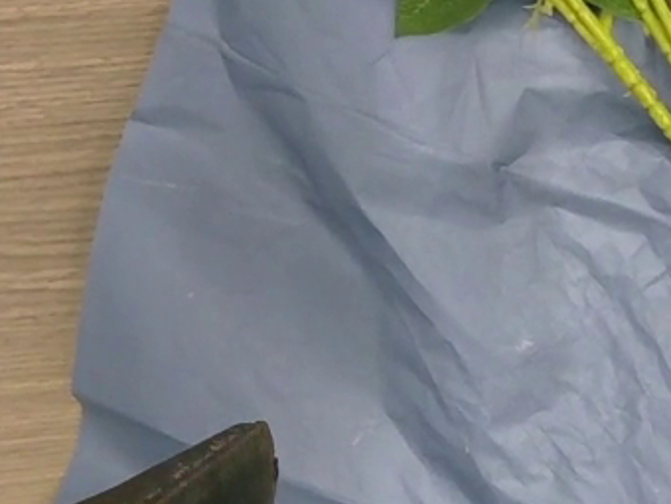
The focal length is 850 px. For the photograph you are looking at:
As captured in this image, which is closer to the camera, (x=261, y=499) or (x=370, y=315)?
(x=261, y=499)

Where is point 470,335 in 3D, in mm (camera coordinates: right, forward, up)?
(47, 297, -29)

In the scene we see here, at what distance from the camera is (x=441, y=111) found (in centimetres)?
29.8

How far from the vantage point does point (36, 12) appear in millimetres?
313

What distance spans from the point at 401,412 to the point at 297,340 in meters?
0.04

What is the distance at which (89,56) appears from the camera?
31.2cm

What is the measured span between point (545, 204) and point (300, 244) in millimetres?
85

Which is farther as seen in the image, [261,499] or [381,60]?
[381,60]

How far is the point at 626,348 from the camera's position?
11.51 inches

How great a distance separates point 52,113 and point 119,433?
4.27 inches

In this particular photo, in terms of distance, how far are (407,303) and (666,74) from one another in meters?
0.12

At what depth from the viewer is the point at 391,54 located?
298mm

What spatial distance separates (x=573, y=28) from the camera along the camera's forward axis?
290 mm

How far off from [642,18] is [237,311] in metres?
0.16

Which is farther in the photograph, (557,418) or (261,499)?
(557,418)

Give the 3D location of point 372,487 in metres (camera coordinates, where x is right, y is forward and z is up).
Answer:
(0.012, 0.287, -0.079)

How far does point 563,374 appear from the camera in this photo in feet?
0.96

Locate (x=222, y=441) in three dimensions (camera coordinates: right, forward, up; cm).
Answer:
(-1.7, 13.7, -3.0)

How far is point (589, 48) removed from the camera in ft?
0.95

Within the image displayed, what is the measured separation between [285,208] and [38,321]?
0.313 ft

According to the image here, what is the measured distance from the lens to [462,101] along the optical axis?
0.974 feet
